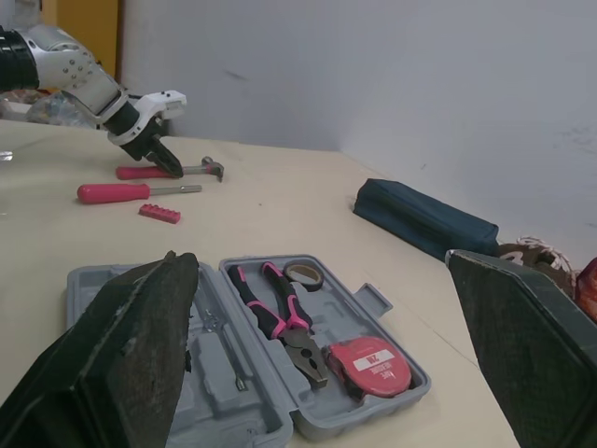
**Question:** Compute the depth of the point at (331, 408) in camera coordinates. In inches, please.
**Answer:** 10.3 in

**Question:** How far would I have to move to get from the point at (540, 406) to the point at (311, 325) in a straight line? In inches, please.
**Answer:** 10.6 in

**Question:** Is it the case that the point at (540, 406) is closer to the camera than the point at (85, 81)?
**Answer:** yep

